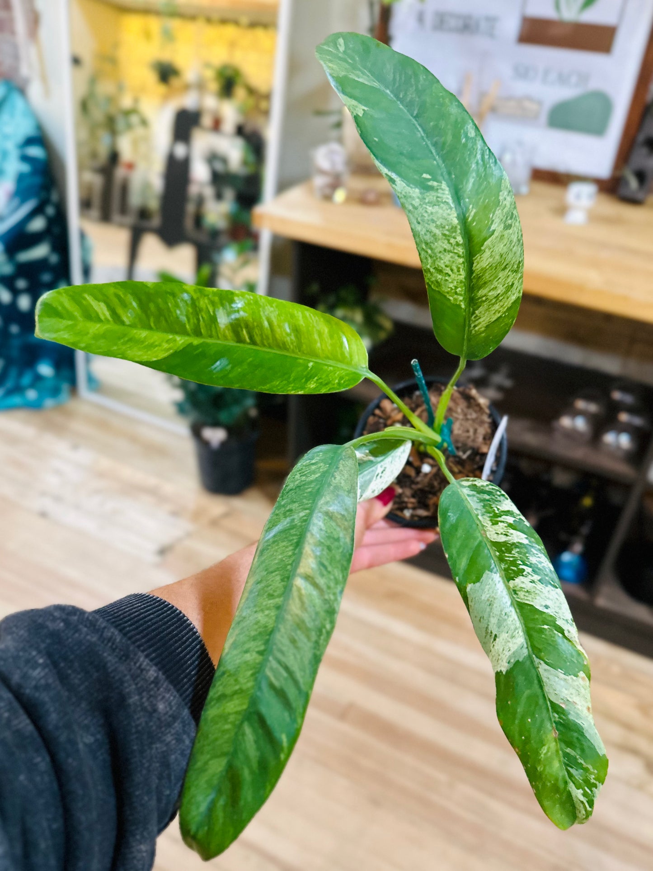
> How far does the camera sit from the green leaf located at (271,650)?
50.2 cm.
> How far does the camera sit from the surface at (78,691)?
54.1 cm.
> How far does the camera sit from the ribbed sleeve cuff located at (166,644)?
60.3 cm.
> How far does the camera sit from the surface at (428,198)?
59.4 cm.
> How far does the camera sit from the surface at (49,306)?
55.1 cm.
> How far does the camera sit from the surface at (455,255)?
60.7 cm.
> Kindly provide the distance between the green leaf located at (271,650) and the ribbed sleeve cuff located at (166,644).
13.0 cm.
